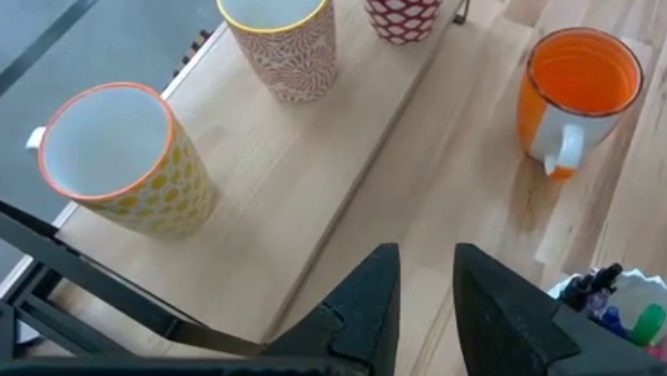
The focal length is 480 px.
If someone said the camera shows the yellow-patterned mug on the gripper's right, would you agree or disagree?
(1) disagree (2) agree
(1)
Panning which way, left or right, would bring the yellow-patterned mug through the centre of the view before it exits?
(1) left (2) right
(1)
